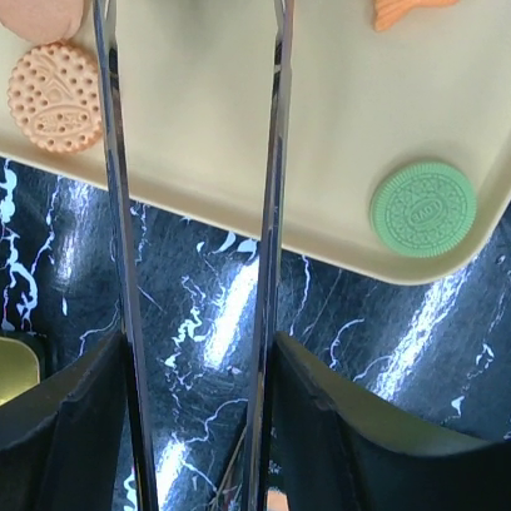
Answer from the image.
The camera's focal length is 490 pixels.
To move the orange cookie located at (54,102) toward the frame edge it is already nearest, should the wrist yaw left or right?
Right

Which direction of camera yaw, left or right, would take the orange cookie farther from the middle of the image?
Right

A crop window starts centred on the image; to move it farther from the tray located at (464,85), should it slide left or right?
Left

